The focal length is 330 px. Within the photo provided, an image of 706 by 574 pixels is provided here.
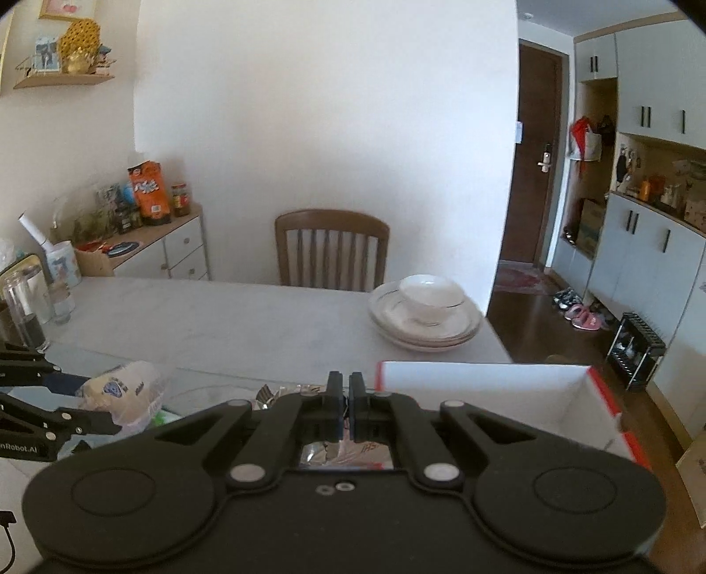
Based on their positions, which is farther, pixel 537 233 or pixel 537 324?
pixel 537 233

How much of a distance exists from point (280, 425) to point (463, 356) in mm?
505

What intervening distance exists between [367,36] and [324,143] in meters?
0.469

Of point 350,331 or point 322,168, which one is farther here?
point 322,168

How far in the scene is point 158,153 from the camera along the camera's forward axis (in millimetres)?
1195

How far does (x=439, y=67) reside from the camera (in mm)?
958

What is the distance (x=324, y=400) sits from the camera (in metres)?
0.104

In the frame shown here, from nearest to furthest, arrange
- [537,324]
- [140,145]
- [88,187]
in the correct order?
[88,187], [140,145], [537,324]

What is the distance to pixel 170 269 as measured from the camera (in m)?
1.119

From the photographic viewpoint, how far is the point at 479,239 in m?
1.275

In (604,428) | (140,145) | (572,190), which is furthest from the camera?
(572,190)

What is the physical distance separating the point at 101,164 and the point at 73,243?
409mm

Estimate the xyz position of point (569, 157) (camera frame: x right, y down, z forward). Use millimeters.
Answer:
(1959, -1266, 2184)

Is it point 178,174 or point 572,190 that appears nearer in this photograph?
point 178,174

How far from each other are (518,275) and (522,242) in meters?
0.379

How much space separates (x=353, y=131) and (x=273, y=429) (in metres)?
1.243

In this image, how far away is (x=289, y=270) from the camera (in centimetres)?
138.0

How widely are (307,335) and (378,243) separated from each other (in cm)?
70.7

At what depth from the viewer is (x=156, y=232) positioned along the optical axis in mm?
1070

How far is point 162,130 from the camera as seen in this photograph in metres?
1.141

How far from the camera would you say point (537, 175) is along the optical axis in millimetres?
2494

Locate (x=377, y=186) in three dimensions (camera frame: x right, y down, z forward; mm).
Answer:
(119, -446, 1217)

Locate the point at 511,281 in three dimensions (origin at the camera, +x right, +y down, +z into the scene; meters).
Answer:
(1.421, -0.180, 2.583)
